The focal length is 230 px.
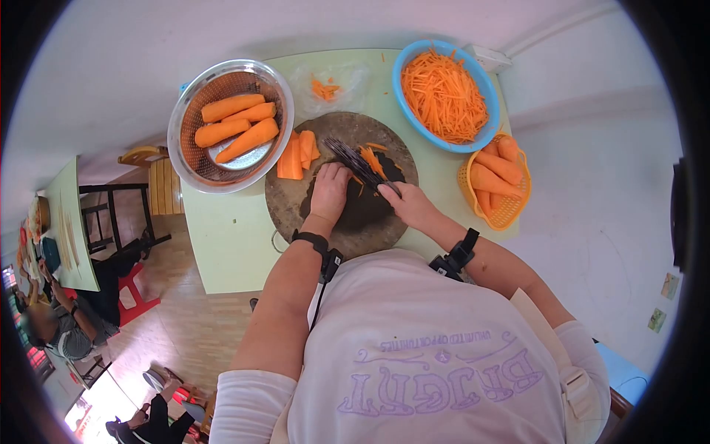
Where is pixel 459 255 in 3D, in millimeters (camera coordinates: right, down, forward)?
(192, 67, 334)

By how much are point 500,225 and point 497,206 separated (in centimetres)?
8.0

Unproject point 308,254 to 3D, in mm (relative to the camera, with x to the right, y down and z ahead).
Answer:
(-55, 64, 363)

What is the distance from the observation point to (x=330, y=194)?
0.43 metres

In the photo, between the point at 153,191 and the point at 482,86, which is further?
the point at 153,191

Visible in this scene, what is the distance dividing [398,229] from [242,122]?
434 mm

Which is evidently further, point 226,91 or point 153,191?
point 153,191

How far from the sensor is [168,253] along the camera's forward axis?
1.16m

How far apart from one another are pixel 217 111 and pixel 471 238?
590 millimetres

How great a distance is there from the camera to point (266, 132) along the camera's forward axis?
0.46m

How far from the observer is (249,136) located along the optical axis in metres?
0.45

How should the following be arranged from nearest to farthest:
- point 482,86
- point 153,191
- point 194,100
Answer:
point 194,100, point 482,86, point 153,191

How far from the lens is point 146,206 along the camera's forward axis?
92.7cm

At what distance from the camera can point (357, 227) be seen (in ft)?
1.67

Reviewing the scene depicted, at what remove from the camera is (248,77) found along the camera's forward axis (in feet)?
1.37

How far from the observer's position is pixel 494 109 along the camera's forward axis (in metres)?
0.44

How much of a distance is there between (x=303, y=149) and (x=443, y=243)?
327mm

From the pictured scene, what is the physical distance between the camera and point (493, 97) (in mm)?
427

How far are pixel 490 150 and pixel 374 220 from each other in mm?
367

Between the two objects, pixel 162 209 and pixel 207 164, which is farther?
pixel 162 209

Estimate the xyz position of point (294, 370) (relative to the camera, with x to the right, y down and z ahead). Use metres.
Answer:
(-0.049, 0.156, 0.185)

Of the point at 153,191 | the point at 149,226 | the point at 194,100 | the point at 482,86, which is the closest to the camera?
the point at 194,100

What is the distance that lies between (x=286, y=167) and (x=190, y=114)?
28.7 cm
